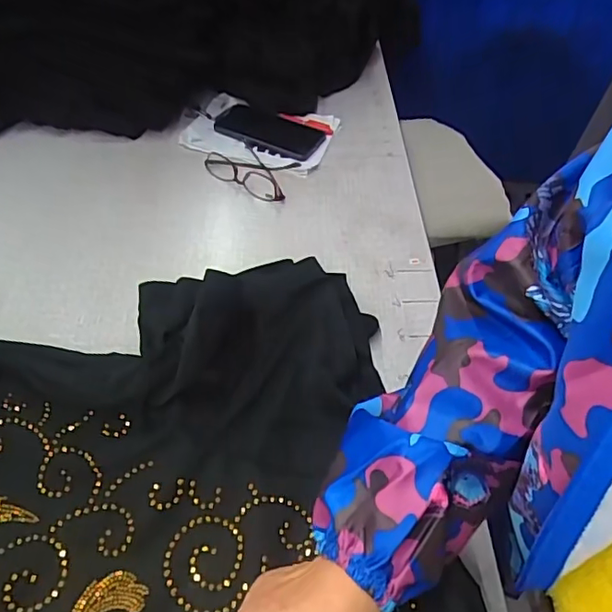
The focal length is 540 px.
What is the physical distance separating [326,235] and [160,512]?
0.402 m

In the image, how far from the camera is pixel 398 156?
82.7cm

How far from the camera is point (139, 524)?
43.3 cm

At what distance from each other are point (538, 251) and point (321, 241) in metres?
0.383

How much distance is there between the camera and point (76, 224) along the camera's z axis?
719mm

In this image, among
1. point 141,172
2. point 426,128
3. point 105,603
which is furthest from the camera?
point 426,128

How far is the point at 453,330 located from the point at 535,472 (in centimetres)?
10.2

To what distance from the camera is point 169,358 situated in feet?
1.562

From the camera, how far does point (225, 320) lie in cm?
49.5

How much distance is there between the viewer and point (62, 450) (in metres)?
0.467

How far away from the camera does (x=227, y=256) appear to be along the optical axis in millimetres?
686

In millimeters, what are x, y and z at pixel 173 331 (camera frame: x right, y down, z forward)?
(-122, 23, 500)

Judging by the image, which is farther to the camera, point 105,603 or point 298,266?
point 298,266

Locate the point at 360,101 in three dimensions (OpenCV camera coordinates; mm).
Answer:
(95, -355, 944)

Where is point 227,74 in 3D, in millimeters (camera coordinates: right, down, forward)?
(-131, -386, 905)

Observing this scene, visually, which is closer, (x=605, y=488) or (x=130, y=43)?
(x=605, y=488)

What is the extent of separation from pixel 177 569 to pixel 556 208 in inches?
14.77

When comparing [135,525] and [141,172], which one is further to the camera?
[141,172]

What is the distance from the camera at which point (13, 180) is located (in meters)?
0.796

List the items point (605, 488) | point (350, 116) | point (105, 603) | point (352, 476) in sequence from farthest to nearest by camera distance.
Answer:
point (350, 116) > point (105, 603) > point (352, 476) > point (605, 488)

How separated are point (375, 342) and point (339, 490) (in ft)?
0.888

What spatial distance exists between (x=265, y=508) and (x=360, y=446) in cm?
13.3

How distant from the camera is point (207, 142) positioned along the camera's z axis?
0.846 m
